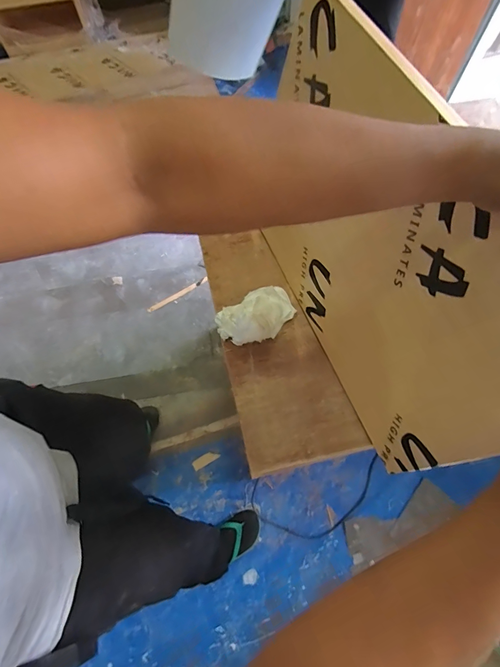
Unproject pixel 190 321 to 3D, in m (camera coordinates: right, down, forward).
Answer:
(-0.255, -0.051, 1.490)

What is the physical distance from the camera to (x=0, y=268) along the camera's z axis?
61.81 inches

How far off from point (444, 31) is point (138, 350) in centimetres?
186.4

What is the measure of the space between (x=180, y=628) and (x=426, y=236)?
1.313m

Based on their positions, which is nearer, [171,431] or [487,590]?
[487,590]

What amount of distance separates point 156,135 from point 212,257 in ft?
1.652

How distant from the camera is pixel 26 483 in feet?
1.076

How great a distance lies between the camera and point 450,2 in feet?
4.601

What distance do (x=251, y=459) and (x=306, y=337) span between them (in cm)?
22.8

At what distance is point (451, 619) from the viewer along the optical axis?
195mm

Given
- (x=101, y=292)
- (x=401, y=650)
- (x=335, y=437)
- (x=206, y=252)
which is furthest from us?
(x=101, y=292)

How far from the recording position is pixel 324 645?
0.722 ft

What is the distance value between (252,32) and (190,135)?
150.7cm

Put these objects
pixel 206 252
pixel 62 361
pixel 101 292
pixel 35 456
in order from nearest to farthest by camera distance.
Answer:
pixel 35 456, pixel 206 252, pixel 62 361, pixel 101 292

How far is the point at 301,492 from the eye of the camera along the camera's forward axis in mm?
1247

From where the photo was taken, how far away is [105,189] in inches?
7.70

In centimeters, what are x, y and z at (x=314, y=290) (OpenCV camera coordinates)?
(11.3, -7.6, 61.0)

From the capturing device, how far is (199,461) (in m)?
1.276

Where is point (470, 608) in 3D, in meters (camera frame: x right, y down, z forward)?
(0.122, 0.152, 0.194)

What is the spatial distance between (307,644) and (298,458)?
33.2 centimetres

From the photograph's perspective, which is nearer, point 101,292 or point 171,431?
point 171,431

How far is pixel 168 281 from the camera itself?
1.588m

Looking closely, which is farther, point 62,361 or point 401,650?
point 62,361
